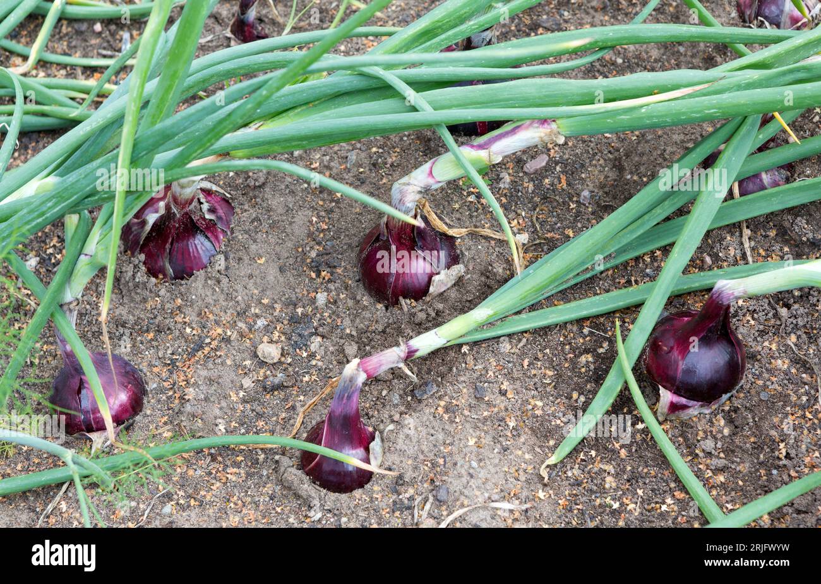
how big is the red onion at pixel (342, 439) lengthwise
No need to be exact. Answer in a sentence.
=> Lengthwise, the red onion at pixel (342, 439) comes in at around 95 millimeters.
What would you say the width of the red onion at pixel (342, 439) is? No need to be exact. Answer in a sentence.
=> The true width of the red onion at pixel (342, 439) is 52 millimeters.
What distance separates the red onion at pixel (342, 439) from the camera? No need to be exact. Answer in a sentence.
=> In camera coordinates, the red onion at pixel (342, 439) has a depth of 741 millimeters.
